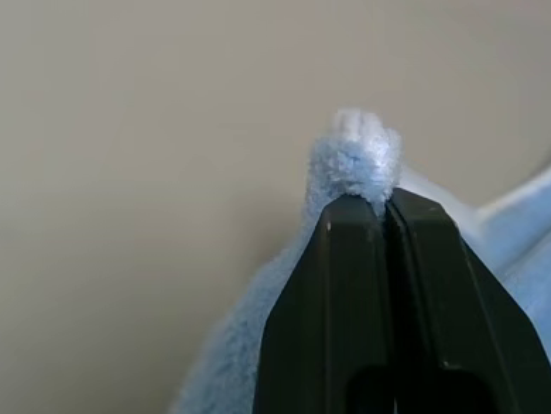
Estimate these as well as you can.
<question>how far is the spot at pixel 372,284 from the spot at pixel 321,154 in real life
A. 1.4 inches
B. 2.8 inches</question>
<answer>A. 1.4 inches</answer>
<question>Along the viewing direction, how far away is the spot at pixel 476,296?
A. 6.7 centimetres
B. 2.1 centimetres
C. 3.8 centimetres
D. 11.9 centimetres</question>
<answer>A. 6.7 centimetres</answer>
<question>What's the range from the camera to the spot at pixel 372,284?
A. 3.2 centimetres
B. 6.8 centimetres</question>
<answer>B. 6.8 centimetres</answer>
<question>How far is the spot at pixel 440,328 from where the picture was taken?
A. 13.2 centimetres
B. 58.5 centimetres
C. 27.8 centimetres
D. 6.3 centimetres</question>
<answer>D. 6.3 centimetres</answer>
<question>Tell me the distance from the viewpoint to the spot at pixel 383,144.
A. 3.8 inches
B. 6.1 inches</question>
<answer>A. 3.8 inches</answer>
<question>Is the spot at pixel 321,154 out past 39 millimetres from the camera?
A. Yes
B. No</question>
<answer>A. Yes</answer>
